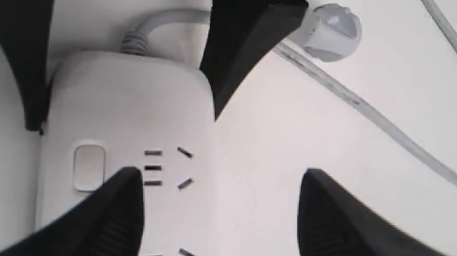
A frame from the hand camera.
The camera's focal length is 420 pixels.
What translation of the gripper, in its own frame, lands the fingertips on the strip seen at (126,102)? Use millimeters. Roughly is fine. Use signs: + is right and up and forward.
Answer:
(-39, +10, +68)
